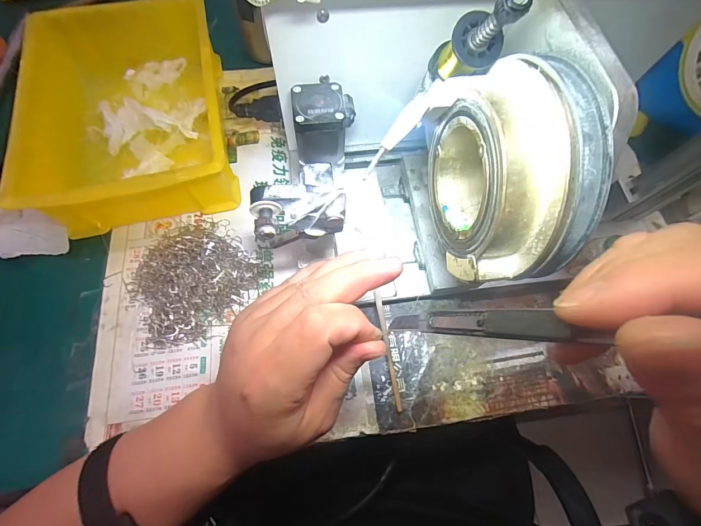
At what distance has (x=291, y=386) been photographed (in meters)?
0.153

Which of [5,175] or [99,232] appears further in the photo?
[99,232]

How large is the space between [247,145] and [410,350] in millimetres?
286

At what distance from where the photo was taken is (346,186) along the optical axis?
12.14 inches

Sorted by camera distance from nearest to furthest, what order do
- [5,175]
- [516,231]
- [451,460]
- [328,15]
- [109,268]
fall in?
1. [516,231]
2. [328,15]
3. [5,175]
4. [109,268]
5. [451,460]

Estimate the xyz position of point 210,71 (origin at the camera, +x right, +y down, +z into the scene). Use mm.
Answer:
(-138, -189, 313)

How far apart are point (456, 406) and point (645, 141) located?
1.293ft

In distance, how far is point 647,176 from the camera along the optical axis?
0.940ft

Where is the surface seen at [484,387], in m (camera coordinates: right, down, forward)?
(0.117, 0.109, 0.290)

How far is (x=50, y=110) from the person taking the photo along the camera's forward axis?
313mm

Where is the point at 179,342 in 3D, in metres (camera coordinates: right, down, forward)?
(-0.154, 0.072, 0.289)

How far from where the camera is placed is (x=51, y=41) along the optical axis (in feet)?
1.053

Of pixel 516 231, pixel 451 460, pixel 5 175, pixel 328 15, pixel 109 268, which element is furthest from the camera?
pixel 451 460

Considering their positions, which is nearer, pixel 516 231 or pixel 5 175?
pixel 516 231

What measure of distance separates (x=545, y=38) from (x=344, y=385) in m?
0.213

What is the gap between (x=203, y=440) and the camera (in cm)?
19.3

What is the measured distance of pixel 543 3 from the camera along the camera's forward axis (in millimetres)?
170

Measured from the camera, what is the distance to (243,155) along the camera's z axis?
0.365m

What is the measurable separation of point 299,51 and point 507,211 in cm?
20.0

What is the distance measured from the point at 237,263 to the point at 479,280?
0.741 ft

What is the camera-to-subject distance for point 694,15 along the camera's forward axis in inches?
10.54

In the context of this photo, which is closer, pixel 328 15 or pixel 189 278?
pixel 328 15

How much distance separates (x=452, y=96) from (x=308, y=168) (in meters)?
0.097
